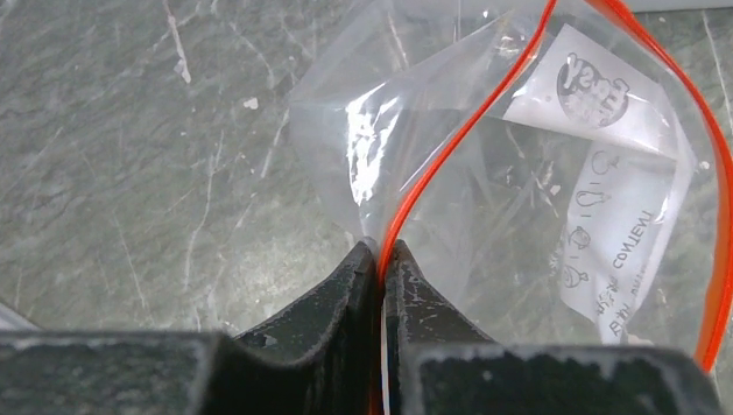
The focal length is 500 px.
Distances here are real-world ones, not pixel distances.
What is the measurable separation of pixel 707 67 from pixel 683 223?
5.26 inches

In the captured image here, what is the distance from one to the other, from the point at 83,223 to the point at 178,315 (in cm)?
11.9

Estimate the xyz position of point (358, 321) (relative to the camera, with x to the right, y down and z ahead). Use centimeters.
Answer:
(-0.1, 1.9, 8.7)

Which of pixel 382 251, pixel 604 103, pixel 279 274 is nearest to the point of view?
pixel 382 251

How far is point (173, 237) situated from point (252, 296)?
3.31 inches

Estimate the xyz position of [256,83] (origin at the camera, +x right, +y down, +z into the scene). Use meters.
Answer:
(-0.094, -0.107, 0.438)

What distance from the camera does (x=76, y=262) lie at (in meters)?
0.417

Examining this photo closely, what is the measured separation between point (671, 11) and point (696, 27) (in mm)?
24

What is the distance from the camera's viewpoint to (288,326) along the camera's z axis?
0.084 meters

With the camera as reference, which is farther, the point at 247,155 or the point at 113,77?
the point at 113,77

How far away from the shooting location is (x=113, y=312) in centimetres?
39.9

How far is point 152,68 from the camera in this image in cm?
46.2

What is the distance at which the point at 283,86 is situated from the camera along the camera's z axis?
1.419ft

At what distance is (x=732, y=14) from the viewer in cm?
38.2

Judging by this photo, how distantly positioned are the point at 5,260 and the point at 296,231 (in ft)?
0.798

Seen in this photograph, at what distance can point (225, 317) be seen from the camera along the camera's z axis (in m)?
0.383

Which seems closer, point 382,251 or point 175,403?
point 175,403

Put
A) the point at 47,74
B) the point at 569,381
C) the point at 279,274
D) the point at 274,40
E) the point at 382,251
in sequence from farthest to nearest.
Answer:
the point at 47,74 → the point at 274,40 → the point at 279,274 → the point at 382,251 → the point at 569,381

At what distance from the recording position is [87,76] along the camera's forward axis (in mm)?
470

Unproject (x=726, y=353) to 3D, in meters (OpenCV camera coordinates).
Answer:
(0.238, 0.097, 0.317)

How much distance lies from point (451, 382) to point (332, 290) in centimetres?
7.1

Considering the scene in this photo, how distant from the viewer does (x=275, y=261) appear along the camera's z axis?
1.275 ft
